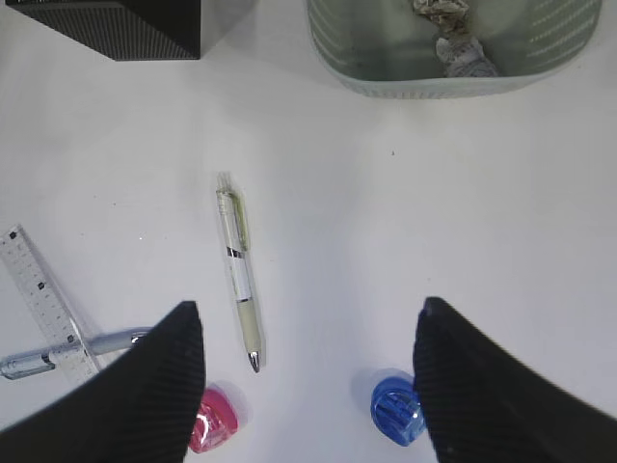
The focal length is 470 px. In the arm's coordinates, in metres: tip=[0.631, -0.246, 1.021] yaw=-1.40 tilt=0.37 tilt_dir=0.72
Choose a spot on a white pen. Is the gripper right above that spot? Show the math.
White pen: pixel (229, 207)
Going straight down, the gripper lands at: (361, 213)
Error right in the image ≈ -0.098 m
Error up in the image ≈ 0.004 m
Image right, in the arm's axes = (cos(yaw), sin(yaw)) = (cos(-1.40), sin(-1.40)) = (0.170, -0.985)
Image up, in the arm's axes = (-sin(yaw), cos(yaw)) = (0.985, 0.170)
Move = error right × image right + error up × image up = -0.098 × (0.170, -0.985) + 0.004 × (0.985, 0.170) = (-0.013, 0.097) m
Target = tip + move = (0.631, -0.246) + (-0.013, 0.097) = (0.618, -0.149) m
Length of the move = √((-0.013)² + 0.097²) = 0.098 m
Lined up (within 0.02 m)? 0.098 ≥ 0.02, so no
